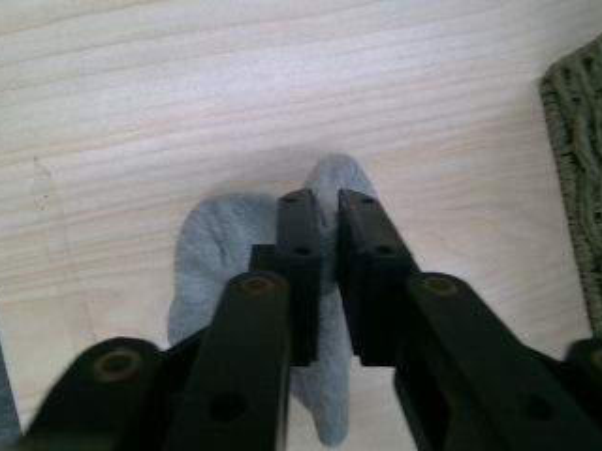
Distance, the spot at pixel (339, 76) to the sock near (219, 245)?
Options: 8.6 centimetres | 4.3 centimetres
8.6 centimetres
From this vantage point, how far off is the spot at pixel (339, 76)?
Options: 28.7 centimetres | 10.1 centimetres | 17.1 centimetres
17.1 centimetres
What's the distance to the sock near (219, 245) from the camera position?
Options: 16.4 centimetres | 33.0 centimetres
16.4 centimetres
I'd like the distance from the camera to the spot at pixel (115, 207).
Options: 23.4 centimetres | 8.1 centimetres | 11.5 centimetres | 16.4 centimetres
16.4 centimetres
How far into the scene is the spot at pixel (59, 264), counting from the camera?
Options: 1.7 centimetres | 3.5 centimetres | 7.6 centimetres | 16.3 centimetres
16.3 centimetres
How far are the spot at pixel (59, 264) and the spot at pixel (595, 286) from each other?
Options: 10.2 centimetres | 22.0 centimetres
22.0 centimetres
